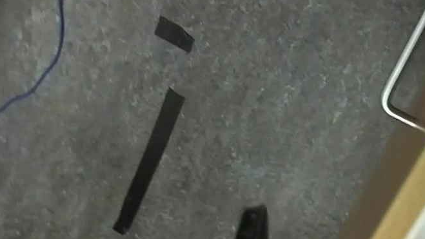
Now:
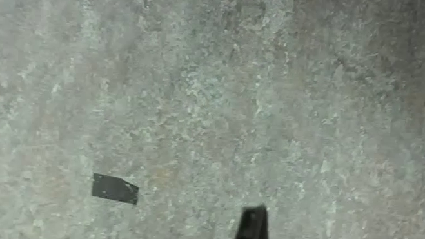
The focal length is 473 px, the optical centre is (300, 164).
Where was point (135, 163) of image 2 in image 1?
[196, 18]
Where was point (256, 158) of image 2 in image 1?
[295, 45]
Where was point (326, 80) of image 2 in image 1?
out of view
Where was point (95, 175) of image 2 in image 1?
[161, 18]
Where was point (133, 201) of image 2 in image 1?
[187, 49]
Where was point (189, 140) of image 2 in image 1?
[245, 13]
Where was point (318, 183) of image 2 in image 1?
[338, 80]
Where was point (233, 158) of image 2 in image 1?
[276, 39]
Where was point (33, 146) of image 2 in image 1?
out of view
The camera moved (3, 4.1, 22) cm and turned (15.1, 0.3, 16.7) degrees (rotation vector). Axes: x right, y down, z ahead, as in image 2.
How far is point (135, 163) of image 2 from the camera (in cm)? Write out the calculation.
Same point in image 1: (196, 18)
Lens distortion: small
With the camera's turn undone = (196, 18) rotated by (-15.1, -0.3, -16.7) degrees = (179, 180)
Parallax in x = 179 - 135 = 44 px
Pixels from centre = 179 - 300 = -121 px
Depth = (focal length · move right - pixels from centre · move ahead) / parallax = (473 · 3 - (-121) · 22) / 44 = (1419 - (-2662)) / 44 = 4081 / 44 = 92.8 cm
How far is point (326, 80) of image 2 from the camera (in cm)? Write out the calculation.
Same point in image 1: out of view, so can't triangulate
Estimated depth ≈ 85.8 cm
